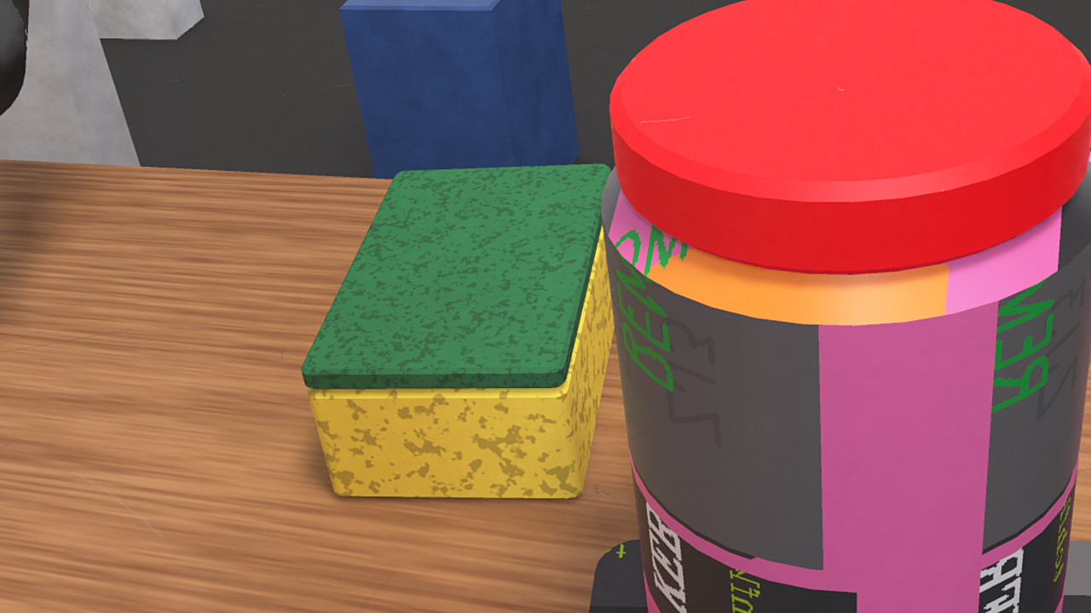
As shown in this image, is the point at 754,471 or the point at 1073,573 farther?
the point at 1073,573

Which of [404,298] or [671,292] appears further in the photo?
[404,298]

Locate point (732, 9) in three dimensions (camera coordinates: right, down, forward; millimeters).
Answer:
(32, -51, 242)

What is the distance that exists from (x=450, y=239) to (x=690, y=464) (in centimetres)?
15.9

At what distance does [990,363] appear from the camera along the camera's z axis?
7.97 inches

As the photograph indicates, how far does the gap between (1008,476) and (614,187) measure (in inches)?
3.02

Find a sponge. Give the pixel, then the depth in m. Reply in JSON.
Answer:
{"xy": [469, 338], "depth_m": 0.332}

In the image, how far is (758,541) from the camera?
225 millimetres

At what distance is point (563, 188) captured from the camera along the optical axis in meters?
0.387

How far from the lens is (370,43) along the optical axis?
1.910m

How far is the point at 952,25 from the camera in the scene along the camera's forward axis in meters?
0.226

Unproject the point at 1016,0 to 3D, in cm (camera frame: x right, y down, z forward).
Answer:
(83.5, -54.4, 249.9)

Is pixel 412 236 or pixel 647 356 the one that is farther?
pixel 412 236

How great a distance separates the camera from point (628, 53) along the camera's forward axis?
251.8cm

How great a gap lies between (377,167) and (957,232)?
6.125ft

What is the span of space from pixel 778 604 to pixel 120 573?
0.179m

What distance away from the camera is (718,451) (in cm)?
22.0

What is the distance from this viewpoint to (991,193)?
19.0 centimetres
